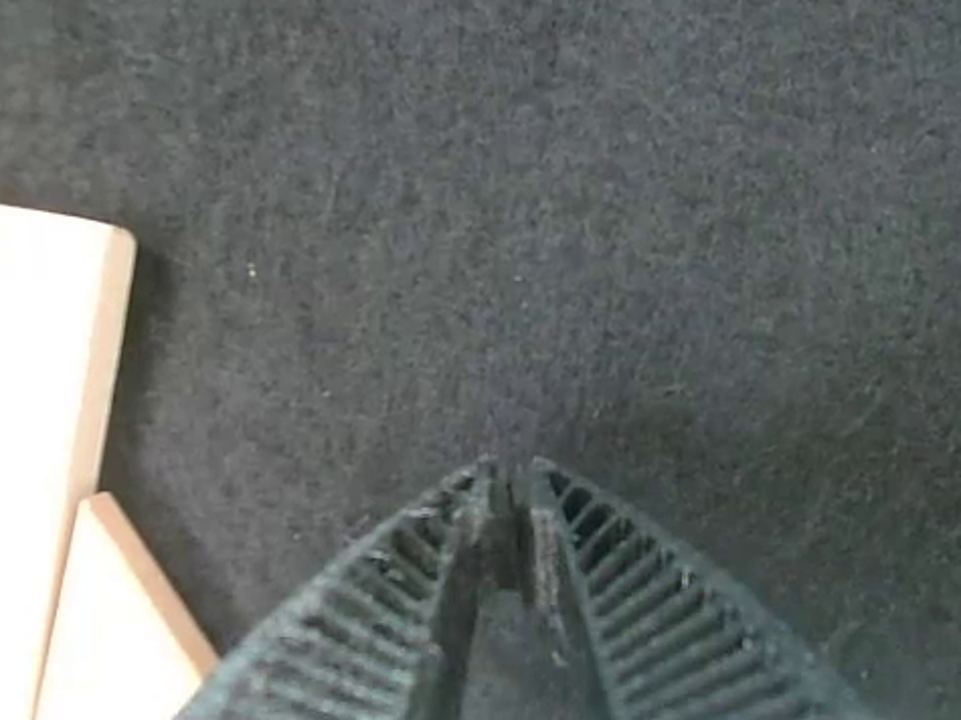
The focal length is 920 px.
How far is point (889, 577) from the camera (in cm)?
13.8
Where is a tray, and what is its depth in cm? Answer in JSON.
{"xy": [25, 399], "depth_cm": 13.0}
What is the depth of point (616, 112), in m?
0.139
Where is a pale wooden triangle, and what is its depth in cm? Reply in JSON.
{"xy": [114, 640], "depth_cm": 13.0}
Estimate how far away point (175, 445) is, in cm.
13.7
